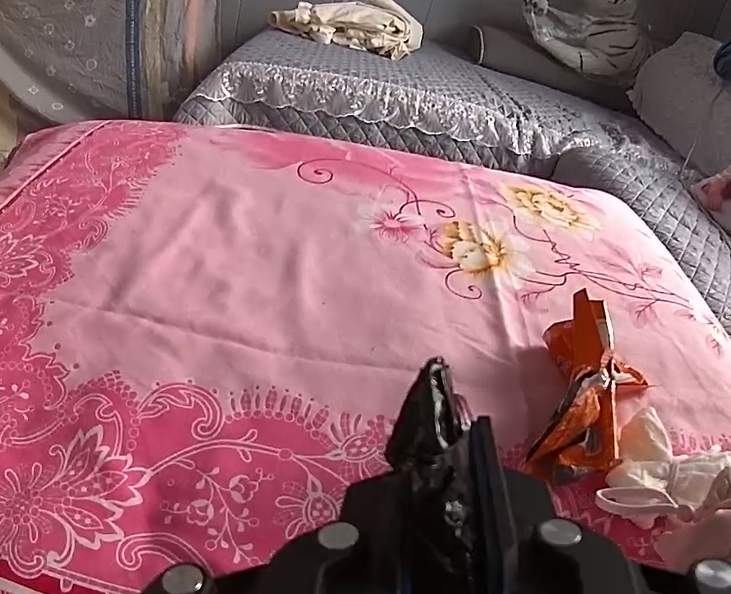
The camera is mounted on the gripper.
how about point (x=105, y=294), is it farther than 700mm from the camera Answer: nope
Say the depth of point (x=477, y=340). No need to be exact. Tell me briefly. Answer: Looks like 321mm.
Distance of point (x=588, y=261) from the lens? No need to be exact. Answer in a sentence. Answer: I'd say 427mm.
